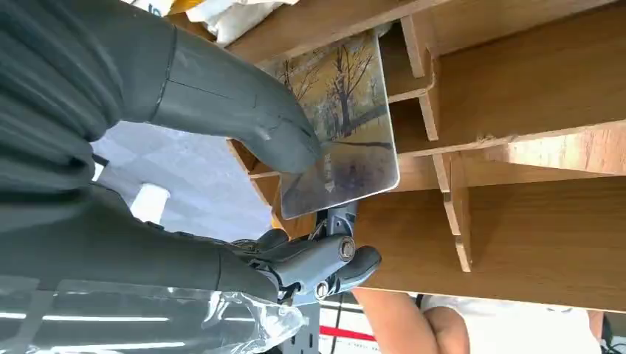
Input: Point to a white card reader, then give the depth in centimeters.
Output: Not in the image.
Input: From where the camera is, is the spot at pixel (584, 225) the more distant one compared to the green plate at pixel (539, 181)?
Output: Green plate not visible.
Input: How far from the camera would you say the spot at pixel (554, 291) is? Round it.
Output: About 16 centimetres.
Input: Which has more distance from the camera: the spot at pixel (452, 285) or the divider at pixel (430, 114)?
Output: The spot at pixel (452, 285).
